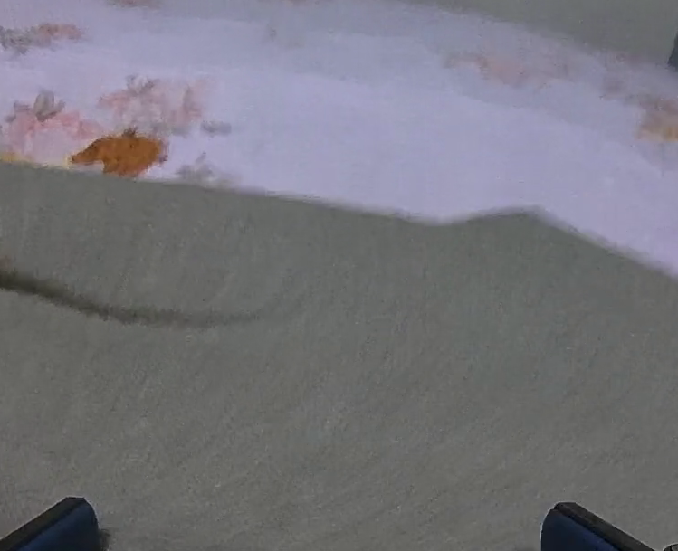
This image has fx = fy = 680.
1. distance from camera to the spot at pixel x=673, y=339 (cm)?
27.7 cm.
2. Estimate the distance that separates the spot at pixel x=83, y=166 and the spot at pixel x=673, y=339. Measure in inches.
12.6 in.
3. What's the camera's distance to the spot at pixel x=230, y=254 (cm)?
26.7 cm.
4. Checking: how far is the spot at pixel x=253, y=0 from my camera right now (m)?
0.892 m.
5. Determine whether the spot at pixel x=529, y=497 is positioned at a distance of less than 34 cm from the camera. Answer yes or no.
Yes.
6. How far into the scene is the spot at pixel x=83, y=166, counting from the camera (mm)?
365 mm.
